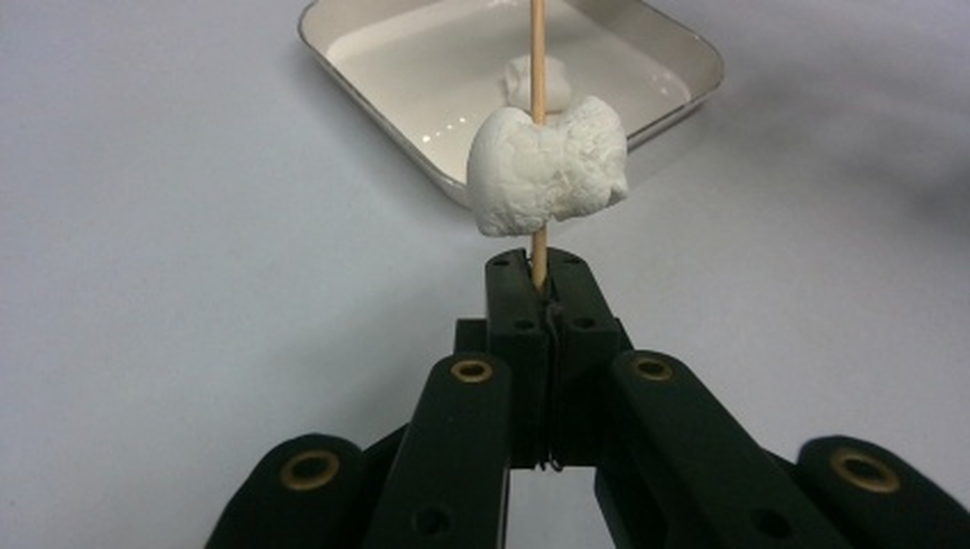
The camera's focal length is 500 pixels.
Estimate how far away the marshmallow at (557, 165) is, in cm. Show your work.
Real span ≈ 3.0 cm
Endpoints: (468, 177), (625, 157)
Span in the image = √((625 − 468)² + (177 − 157)²) = 158 px
Distance = focal length × real span / span in the image = 500 × 3.0 / 158 = 9.5 cm
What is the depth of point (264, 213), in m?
0.180
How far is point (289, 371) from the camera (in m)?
0.147
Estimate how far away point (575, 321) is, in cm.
8.0
